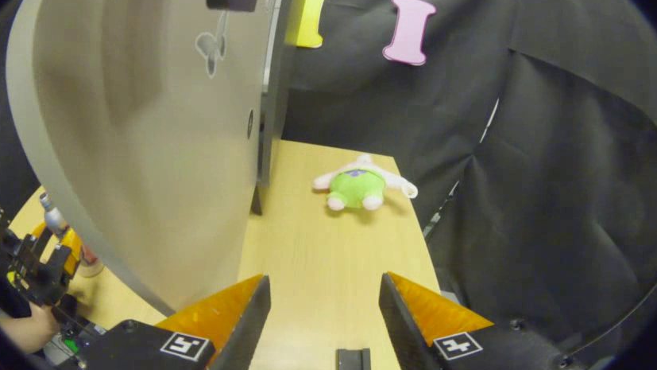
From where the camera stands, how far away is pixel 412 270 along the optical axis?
1.664 ft

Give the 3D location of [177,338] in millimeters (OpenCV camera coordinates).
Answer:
(-55, 65, 64)

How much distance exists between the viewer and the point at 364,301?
0.431 m

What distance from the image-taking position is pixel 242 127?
0.880 feet

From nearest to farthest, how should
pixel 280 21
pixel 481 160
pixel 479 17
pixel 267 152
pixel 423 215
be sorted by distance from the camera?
pixel 280 21 < pixel 267 152 < pixel 479 17 < pixel 481 160 < pixel 423 215

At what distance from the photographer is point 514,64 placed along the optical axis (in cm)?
64.5

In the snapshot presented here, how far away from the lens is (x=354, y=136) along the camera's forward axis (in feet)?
3.045

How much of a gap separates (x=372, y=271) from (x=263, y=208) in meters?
0.299

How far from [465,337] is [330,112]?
0.884 metres

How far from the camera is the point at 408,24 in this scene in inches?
25.62

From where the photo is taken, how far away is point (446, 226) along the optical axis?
1121mm

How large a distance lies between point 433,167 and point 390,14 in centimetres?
69.2

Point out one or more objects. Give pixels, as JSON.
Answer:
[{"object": "bottle", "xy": [52, 218]}]

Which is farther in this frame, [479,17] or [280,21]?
[479,17]

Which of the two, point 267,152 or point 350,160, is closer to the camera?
point 267,152

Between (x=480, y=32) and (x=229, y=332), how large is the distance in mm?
1058

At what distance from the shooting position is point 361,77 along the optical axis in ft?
2.577

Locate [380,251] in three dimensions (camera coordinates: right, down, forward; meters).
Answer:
(0.117, 0.168, 0.540)
